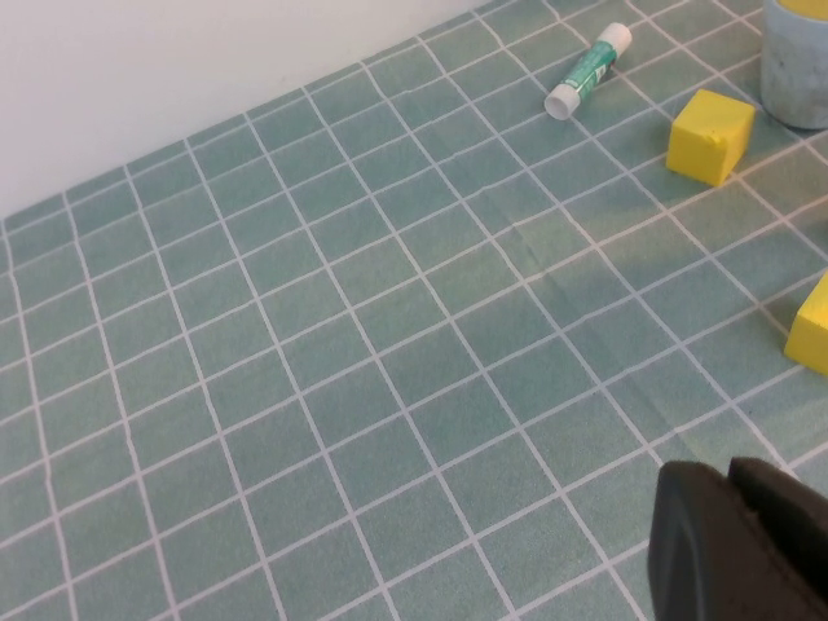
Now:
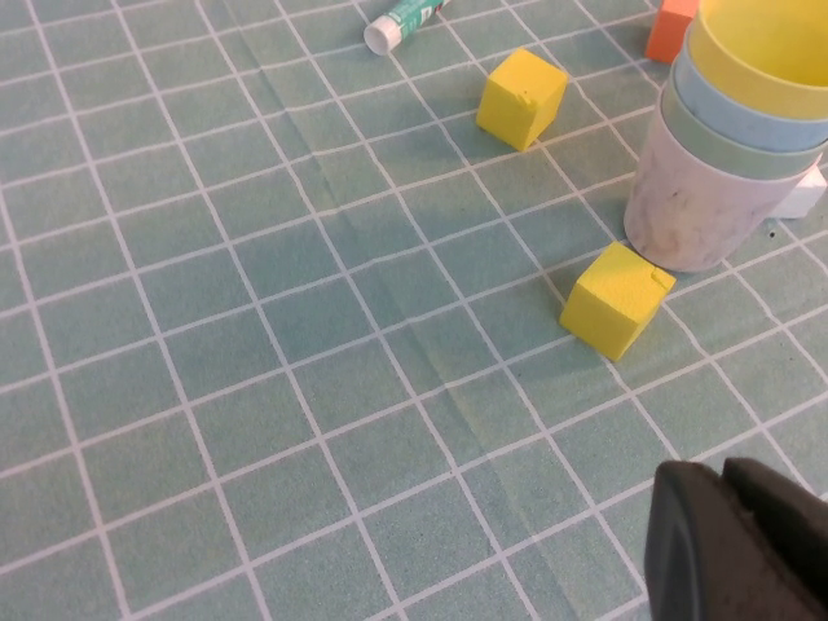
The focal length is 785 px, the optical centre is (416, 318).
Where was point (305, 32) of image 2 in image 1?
[490, 113]
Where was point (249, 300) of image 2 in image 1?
[476, 369]
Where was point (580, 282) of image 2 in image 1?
[801, 313]
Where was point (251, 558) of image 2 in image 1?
[516, 607]
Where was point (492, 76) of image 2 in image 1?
[676, 123]
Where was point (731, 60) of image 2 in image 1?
out of view
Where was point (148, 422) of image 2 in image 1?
[407, 488]
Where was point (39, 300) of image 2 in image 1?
[304, 391]
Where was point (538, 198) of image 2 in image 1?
[742, 231]
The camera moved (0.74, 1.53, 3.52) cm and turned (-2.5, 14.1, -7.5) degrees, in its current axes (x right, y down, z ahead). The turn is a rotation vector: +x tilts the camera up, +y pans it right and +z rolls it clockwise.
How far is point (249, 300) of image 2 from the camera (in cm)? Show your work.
Same point in image 1: (476, 369)
Lens distortion: small
Corrected for the turn = (476, 369) rotated by (2.5, -14.1, 7.5) degrees = (277, 330)
Parallax in y = 330 − 300 = 30 px
Pixels from centre = 330 − 318 = 12 px
Depth = (focal length × move down − pixels from centre × move ahead) / parallax = (785 × 1.53 − 12 × 3.52) / 30 = (1201.05 − 42.24) / 30 = 1158.81 / 30 = 38.6 cm
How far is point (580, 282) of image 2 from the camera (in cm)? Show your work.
Same point in image 1: (801, 313)
Lens distortion: small
Corrected for the turn = (801, 313) rotated by (2.5, -14.1, 7.5) degrees = (583, 315)
Parallax in y = 315 − 282 = 33 px
Pixels from centre = 315 − 318 = -3 px
Depth = (focal length × move down − pixels from centre × move ahead) / parallax = (785 × 1.53 − (-3) × 3.52) / 33 = (1201.05 − (-10.56)) / 33 = 1211.61 / 33 = 36.7 cm
